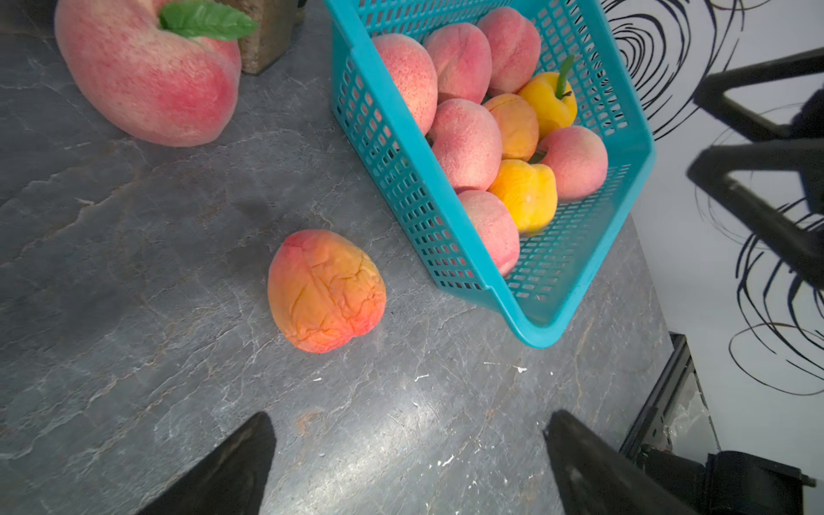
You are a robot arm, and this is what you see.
If sunlight bounced off a mirror at the orange peach at (325, 290) and landed on the pink peach at (146, 80), which way in the frame would the reflected light travel, right or left? Return JSON. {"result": "left"}
To bring the pink peach at (146, 80) into the middle of the view after focusing on the orange peach at (325, 290), should I tell the operator to pan right or left? Return JSON. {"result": "left"}
In standard image coordinates, where y grows downward, which of the orange peach at (325, 290) or the pink peach at (146, 80) has the larger y value? Return JSON. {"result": "the orange peach"}
